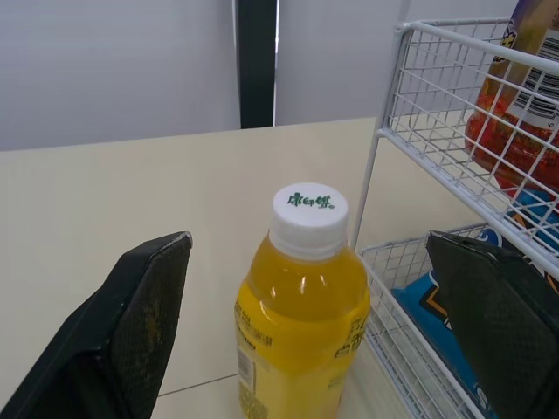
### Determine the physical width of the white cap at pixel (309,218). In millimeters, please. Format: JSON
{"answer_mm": 26}

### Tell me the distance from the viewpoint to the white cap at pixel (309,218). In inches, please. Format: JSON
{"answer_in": 4.8}

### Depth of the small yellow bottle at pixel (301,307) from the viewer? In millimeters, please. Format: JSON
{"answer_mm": 131}

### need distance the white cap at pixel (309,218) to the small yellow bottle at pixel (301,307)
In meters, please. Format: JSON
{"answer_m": 0.036}

